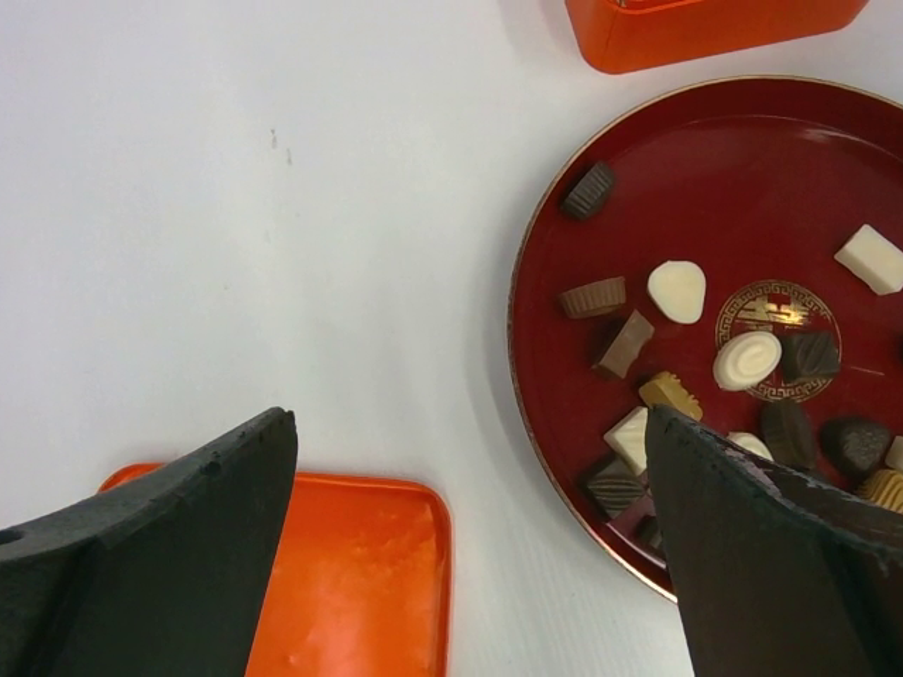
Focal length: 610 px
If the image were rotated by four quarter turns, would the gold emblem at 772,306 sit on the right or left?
Right.

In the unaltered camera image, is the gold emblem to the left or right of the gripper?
Right.

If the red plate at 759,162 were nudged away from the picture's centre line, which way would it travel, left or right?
Right.

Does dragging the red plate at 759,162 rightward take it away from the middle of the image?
Yes.

